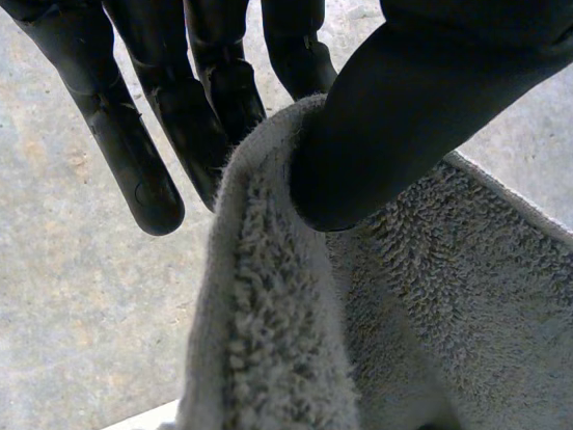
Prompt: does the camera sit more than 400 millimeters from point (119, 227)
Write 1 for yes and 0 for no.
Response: 1

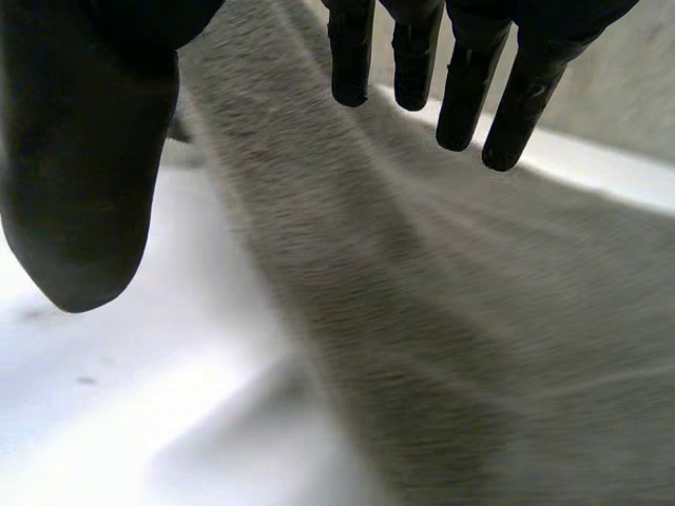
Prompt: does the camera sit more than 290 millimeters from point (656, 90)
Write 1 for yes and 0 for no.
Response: 1

